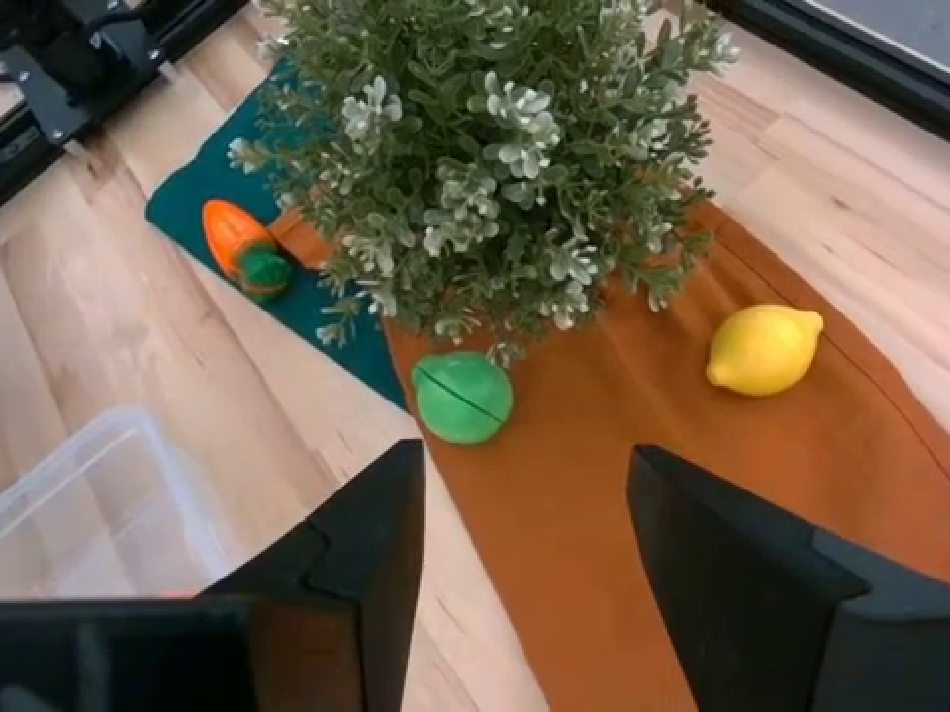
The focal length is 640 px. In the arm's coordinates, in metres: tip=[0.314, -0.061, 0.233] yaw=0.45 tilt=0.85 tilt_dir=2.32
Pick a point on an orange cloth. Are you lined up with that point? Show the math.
Orange cloth: pixel (572, 471)
Going straight down, the gripper lands at: (628, 597)
Error right in the picture ≈ -0.022 m
Error up in the picture ≈ 0.063 m
Picture right, in the arm's axes = (cos(yaw), sin(yaw)) = (cos(0.45), sin(0.45)) = (0.900, 0.435)
Picture up, in the arm's axes = (-sin(yaw), cos(yaw)) = (-0.435, 0.900)
Move = error right * picture right + error up * picture up = -0.022 * (0.900, 0.435) + 0.063 * (-0.435, 0.900) = (-0.047, 0.047) m
New position = tip + move = (0.314, -0.061) + (-0.047, 0.047) = (0.267, -0.014) m
Length of the move = sqrt((-0.047)^2 + 0.047^2) = 0.066 m
Lined up (within 0.02 m)? 0.066 >= 0.02, so no
